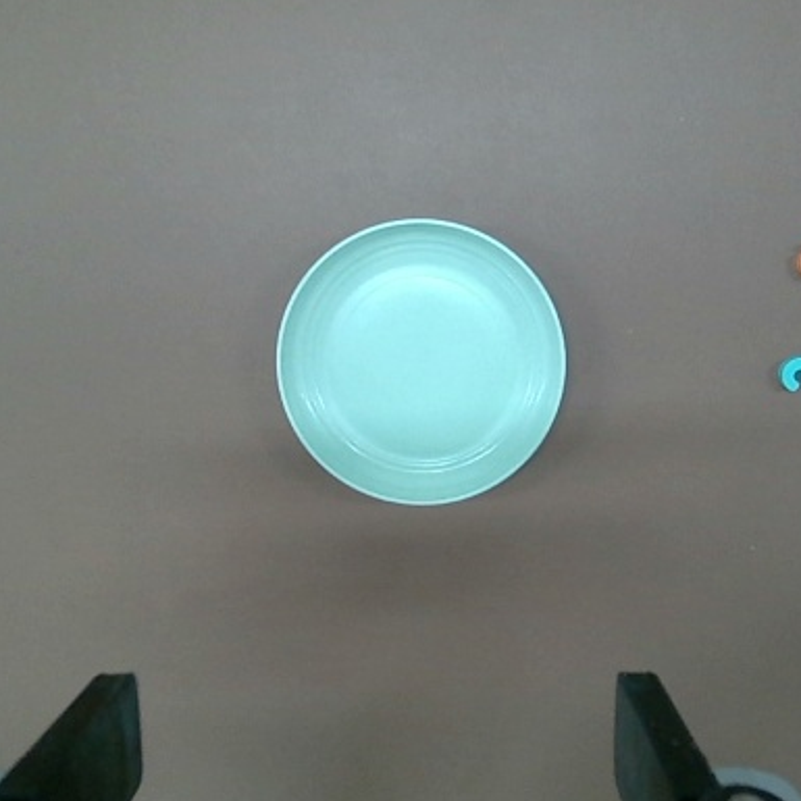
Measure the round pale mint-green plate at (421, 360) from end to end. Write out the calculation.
True span ≈ 19.7 cm
Opposite edges: (319, 260), (522, 463)
Span in the image = √((522 − 319)² + (463 − 260)²) = 287 px
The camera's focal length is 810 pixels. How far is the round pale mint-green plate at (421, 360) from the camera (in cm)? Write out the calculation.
Distance = focal length × true span ÷ span in the image = 810 × 19.7 ÷ 287 = 55.6 cm
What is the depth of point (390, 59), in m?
0.544
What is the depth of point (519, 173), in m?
0.554
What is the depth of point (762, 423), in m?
0.577
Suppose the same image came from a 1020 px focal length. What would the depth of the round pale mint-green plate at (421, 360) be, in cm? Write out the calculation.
Distance = focal length × true span ÷ span in the image = 1020 × 19.7 ÷ 287 = 70.0 cm
